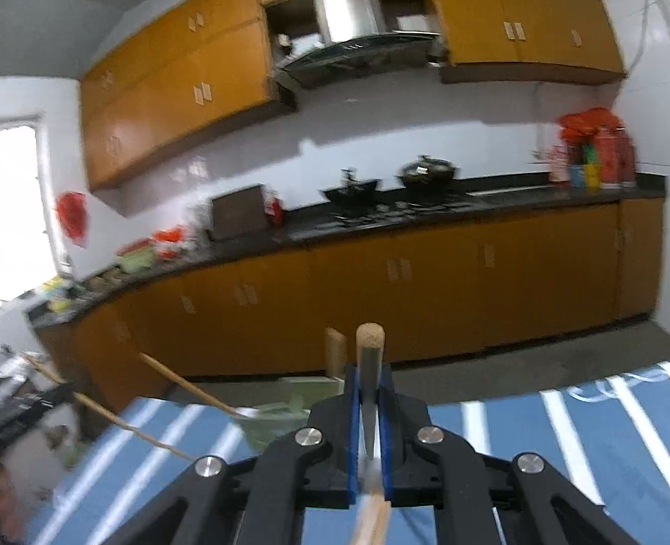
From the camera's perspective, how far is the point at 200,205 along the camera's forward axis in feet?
6.673

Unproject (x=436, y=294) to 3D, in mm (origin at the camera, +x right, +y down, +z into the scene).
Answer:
(462, 97, 1429)

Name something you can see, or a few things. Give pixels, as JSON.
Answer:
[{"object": "holder", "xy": [285, 414]}]

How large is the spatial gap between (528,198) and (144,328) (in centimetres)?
223.3

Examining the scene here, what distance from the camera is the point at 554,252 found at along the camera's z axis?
1254 millimetres

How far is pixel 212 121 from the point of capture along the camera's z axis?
5.146ft

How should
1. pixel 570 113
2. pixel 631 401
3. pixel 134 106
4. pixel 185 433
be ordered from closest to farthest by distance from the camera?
1. pixel 631 401
2. pixel 185 433
3. pixel 570 113
4. pixel 134 106

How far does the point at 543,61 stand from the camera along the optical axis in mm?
1148

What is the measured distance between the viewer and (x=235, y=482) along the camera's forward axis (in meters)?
0.066

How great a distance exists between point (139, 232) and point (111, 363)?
1254mm

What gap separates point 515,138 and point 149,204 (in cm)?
259.6

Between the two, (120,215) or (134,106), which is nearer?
(134,106)

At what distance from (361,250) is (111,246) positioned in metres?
1.998

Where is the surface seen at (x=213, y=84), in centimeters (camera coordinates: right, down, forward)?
(-69.6, -104.5, 149.6)

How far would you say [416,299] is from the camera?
4.764 ft

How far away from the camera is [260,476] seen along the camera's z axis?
0.062m

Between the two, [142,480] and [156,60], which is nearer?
[142,480]

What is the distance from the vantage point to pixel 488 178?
172.0cm
